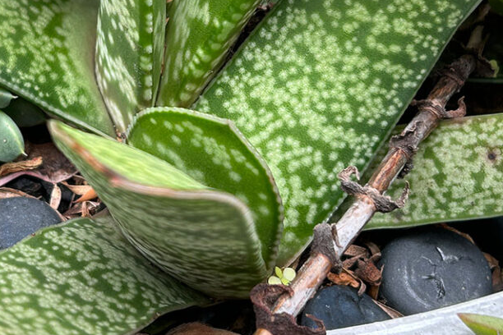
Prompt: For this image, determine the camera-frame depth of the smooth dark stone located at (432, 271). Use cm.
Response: 38.5 centimetres

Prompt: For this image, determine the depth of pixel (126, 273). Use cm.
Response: 36.1 centimetres

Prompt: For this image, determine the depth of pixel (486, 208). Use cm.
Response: 37.5 centimetres

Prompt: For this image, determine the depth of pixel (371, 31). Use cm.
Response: 36.9 centimetres

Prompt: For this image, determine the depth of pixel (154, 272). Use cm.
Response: 37.0 centimetres

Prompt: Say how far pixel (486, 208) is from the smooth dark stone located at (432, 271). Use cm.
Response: 2.7 centimetres

